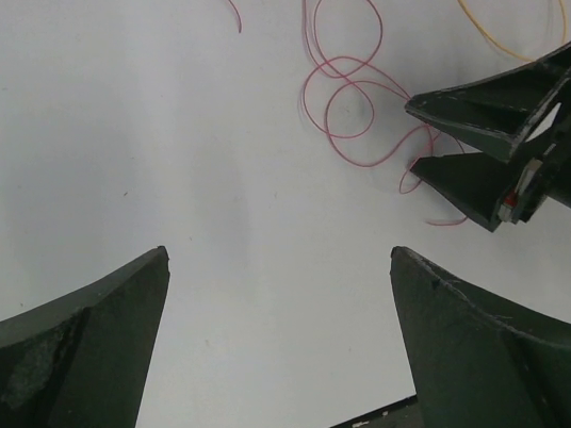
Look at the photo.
At what distance from the camera does point (523, 76) appear in meters? Round it. Just the number.

0.27

Roughly how far is point (447, 389) from point (523, 76) in the actual scene in meters? Round it. Just the number.

0.24

What's nearer the camera in this picture, point (164, 105) or point (332, 371)?

point (164, 105)

Along the viewing direction, how far away is point (107, 372) in meters? Round it. Just the number.

0.10

